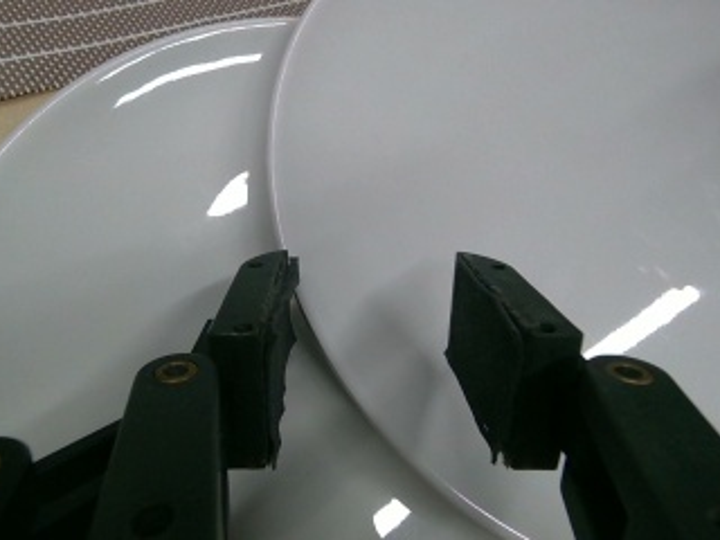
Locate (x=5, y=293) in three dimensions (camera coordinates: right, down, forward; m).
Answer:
(-0.066, 0.004, 0.086)

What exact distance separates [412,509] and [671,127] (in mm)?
166

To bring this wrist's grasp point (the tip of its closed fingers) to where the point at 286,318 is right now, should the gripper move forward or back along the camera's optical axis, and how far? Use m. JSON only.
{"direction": "back", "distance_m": 0.025}

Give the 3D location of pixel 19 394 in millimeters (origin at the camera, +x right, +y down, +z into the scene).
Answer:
(-59, 22, 81)

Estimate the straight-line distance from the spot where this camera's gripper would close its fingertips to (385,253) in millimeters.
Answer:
12

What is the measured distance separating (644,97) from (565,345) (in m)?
0.150

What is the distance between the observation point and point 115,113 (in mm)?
104

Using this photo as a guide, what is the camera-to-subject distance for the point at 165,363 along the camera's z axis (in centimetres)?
6.9

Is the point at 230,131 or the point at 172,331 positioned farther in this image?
the point at 230,131

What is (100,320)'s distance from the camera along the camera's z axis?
0.091 meters

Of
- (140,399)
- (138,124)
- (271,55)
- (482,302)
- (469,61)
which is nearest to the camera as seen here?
(140,399)

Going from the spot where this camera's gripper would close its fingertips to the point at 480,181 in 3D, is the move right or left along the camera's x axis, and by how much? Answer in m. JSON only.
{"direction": "right", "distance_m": 0.031}

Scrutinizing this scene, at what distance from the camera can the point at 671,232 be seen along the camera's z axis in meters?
0.164

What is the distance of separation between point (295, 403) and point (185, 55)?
9.0cm

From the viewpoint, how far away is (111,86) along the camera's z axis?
0.350ft

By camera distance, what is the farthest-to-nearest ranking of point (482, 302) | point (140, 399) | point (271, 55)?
1. point (271, 55)
2. point (482, 302)
3. point (140, 399)

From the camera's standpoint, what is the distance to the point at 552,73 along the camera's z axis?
17.2 centimetres

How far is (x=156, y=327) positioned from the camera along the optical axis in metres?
0.094

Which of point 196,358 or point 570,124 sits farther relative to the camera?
point 570,124

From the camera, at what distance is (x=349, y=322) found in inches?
4.06

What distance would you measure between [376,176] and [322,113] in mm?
22

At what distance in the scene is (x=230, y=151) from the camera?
4.73 inches

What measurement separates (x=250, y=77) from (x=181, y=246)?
0.175ft

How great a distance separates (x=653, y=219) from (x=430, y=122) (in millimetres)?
83

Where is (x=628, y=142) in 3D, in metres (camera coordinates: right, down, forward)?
(0.093, -0.044, 0.174)

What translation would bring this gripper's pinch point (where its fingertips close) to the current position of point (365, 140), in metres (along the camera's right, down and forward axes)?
(-0.002, -0.042, 0.016)

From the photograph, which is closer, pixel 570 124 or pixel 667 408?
pixel 667 408
